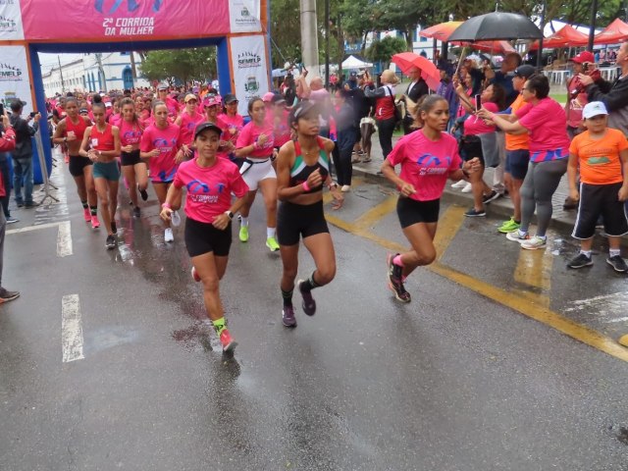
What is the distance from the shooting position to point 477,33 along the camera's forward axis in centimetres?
841

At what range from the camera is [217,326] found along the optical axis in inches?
165

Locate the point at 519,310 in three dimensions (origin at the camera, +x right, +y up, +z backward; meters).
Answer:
(1.78, -0.65, -4.60)

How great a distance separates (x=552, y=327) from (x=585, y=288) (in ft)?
3.25

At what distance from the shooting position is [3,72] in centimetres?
1170

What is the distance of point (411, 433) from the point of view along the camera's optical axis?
308 cm

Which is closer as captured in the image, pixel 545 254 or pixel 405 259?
pixel 405 259

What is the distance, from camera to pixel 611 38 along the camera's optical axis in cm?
2058

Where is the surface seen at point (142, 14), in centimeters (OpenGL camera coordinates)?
(-398, 514, -1237)

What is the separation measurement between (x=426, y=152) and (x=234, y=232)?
4.00 m

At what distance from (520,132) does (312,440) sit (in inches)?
163

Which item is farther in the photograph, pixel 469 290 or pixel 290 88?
pixel 290 88

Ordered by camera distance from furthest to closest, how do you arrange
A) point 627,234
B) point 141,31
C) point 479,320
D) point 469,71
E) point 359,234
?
point 141,31 > point 469,71 > point 359,234 > point 627,234 > point 479,320

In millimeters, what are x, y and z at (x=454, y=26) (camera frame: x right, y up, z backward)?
(3369, 4990, -12734)

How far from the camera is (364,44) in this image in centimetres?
4528

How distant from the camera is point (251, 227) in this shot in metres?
7.92

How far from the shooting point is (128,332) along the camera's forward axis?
4.64m

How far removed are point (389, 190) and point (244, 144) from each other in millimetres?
3896

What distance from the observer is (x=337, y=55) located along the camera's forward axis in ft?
123

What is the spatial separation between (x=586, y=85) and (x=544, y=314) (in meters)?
3.12

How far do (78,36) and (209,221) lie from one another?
10.2 m

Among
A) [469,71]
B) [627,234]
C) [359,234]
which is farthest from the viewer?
[469,71]

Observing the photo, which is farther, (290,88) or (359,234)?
(290,88)
